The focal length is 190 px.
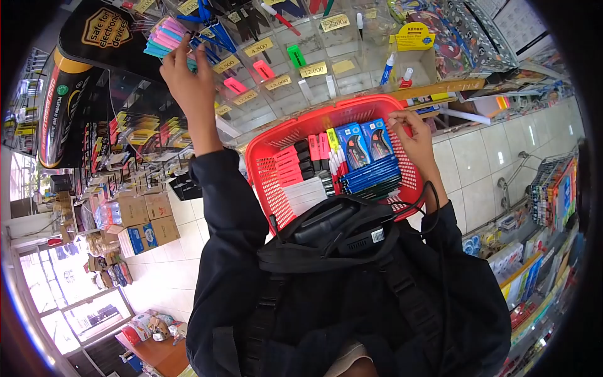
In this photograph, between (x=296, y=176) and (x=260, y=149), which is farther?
(x=296, y=176)

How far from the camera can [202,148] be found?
288 mm

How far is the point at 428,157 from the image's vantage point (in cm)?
31.0

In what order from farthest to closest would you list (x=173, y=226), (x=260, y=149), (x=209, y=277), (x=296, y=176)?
(x=173, y=226), (x=296, y=176), (x=260, y=149), (x=209, y=277)

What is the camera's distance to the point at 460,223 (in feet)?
3.412

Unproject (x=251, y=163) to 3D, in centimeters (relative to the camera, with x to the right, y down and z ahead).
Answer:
(-10.4, -6.2, 45.8)

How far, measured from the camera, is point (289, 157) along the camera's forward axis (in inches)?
21.16

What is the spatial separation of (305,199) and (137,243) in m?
1.639

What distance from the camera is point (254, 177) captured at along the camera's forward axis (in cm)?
46.3

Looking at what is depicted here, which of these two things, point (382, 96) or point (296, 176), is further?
point (296, 176)

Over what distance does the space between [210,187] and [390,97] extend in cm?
41.5

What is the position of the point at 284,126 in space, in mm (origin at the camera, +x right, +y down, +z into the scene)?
(-24, -140, 424)

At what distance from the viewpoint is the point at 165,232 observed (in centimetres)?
160.8

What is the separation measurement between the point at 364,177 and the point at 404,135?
0.658 feet

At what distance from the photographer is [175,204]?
1748 mm

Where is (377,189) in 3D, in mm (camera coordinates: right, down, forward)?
(230, 3, 507)

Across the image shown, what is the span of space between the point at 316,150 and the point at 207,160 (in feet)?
1.063

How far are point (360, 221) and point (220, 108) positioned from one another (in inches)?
13.81

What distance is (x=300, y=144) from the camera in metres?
0.525

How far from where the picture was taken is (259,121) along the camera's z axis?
48.9 cm

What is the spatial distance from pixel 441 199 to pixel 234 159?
1.365ft

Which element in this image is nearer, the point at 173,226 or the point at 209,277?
the point at 209,277

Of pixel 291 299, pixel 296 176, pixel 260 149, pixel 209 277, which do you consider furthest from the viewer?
pixel 296 176
